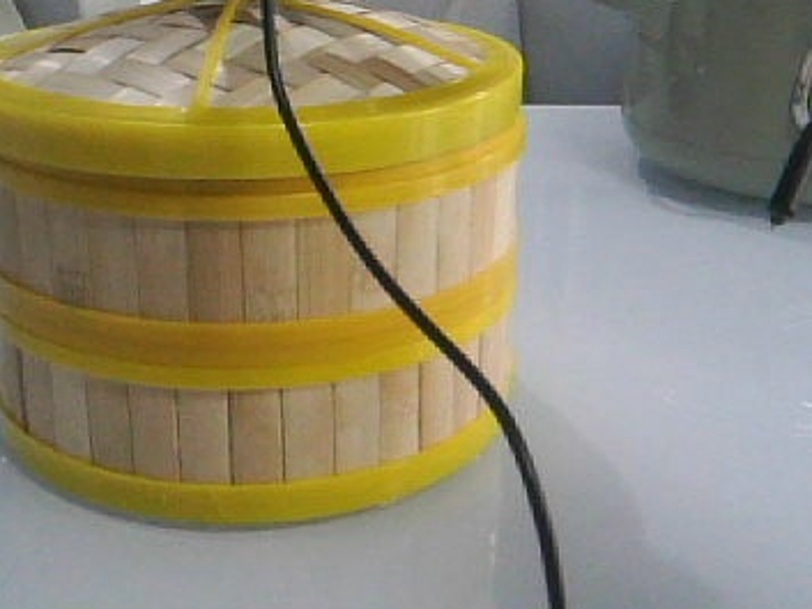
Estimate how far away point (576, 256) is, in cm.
64.7
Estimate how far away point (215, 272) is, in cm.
36.7
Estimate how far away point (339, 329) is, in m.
0.380
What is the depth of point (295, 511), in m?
0.399
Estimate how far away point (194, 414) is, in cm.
38.6
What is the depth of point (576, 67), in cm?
108.3
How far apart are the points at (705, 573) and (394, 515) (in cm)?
10.8
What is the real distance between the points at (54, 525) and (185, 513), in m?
0.050
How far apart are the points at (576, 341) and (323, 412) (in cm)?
19.9
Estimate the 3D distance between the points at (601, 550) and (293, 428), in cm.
11.5
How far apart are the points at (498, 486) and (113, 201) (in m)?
0.180
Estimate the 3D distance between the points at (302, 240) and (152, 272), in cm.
5.0
